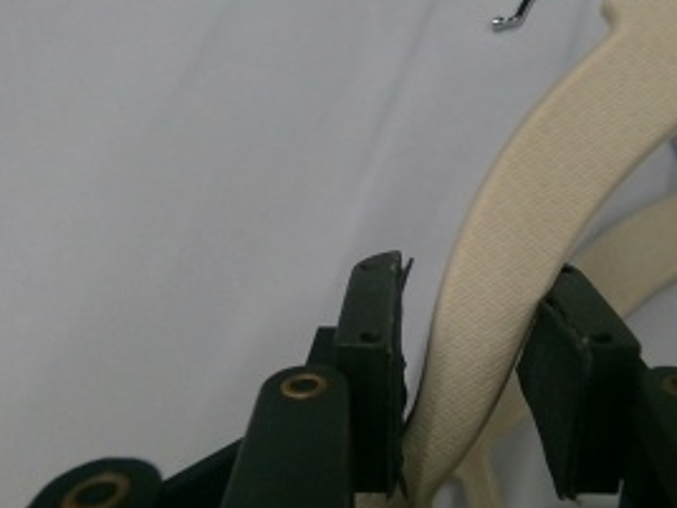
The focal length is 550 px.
more distant: the spot at [213, 334] or the spot at [319, 46]:
The spot at [319, 46].
sensor-to-spot at [630, 137] distance:
3 inches.
depth to the spot at [269, 92]:
7 inches.
measured depth of the spot at [524, 408]:
4 inches.
the spot at [173, 339] depth estimate:
6 inches.
viewer distance to the spot at [21, 501]:
6 inches.
range the spot at [630, 137] to the spot at [173, 339]:
5 inches.
